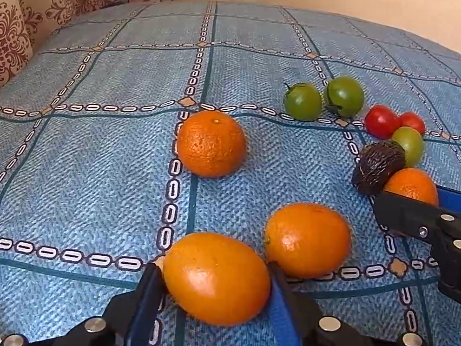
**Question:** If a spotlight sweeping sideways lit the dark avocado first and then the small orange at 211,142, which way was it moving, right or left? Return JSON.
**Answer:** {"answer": "left"}

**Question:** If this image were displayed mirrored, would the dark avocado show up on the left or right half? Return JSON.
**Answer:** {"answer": "left"}

